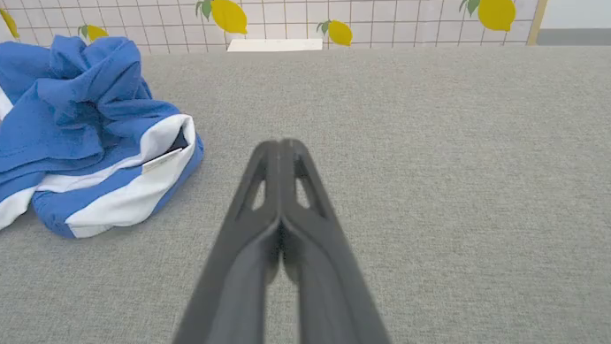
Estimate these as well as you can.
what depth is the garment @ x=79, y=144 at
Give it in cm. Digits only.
30.0
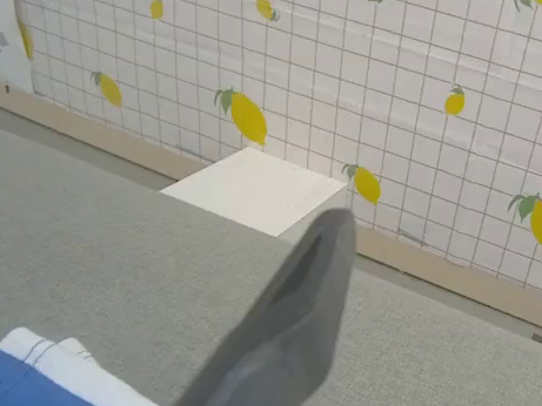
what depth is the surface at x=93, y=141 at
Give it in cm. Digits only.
140.7
